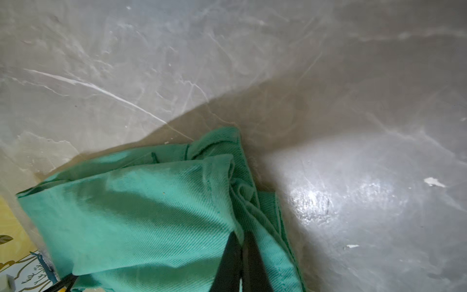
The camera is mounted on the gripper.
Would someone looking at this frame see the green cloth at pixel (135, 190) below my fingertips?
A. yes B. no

B. no

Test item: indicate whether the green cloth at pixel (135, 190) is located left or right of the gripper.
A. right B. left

B. left

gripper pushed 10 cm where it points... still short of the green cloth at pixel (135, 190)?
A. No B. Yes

A. No

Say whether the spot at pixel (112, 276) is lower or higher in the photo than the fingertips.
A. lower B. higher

A. lower

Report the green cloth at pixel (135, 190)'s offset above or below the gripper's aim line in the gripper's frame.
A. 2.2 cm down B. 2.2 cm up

A. 2.2 cm down

